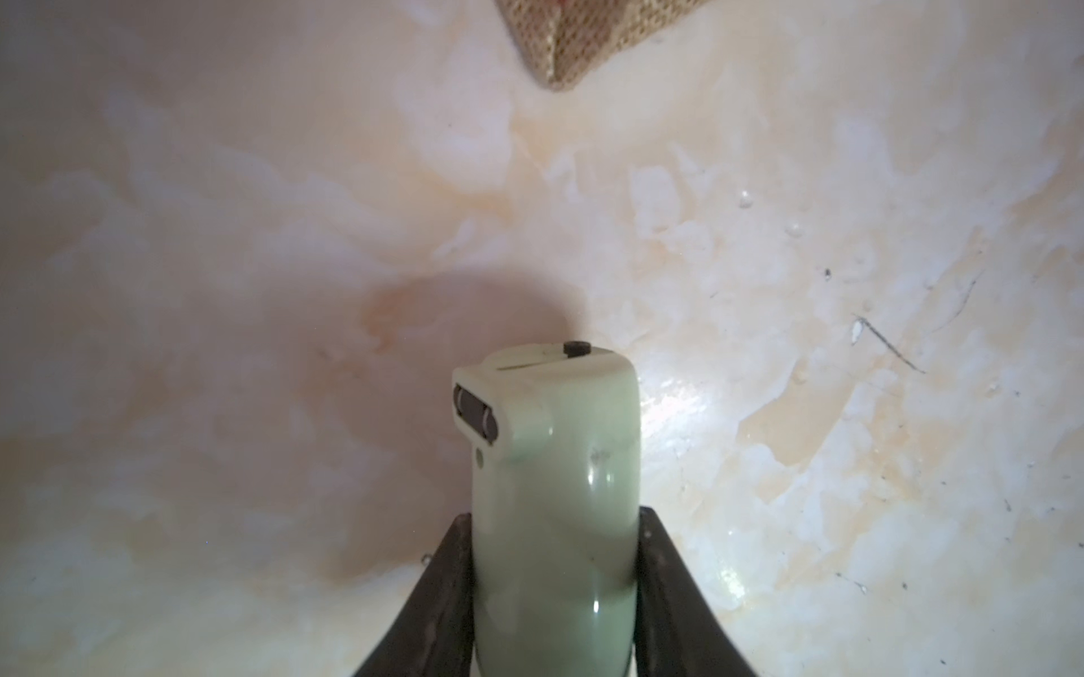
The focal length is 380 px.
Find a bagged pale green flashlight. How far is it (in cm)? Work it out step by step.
Pixel: (573, 596)
Edge pixels: (472, 513), (638, 508)
Size in pixels = sqrt((638 - 472)**2 + (513 - 508)**2) = 166 px
True size ~ 3.2 cm
Depth = focal length * true size / size in pixels = 380 * 3.2 / 166 = 7.3 cm
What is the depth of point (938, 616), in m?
0.149
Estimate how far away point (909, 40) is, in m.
0.105
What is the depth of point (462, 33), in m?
0.083
